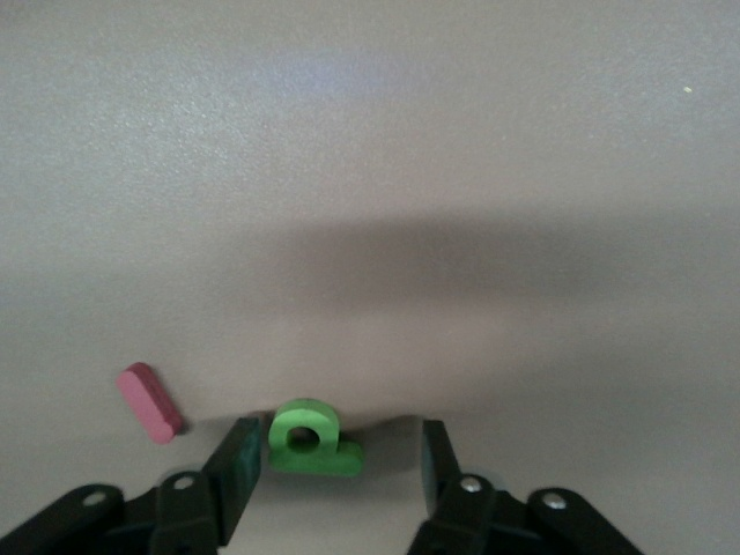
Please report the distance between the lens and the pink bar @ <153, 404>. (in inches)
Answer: Close to 5.9 inches.
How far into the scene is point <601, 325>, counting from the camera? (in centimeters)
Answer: Roughly 15.4 centimeters.
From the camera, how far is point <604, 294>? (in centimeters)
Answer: Around 15.2 centimeters.
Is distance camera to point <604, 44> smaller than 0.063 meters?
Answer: No
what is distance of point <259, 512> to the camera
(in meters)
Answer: Somewhere near 0.165 meters.
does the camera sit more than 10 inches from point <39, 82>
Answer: No
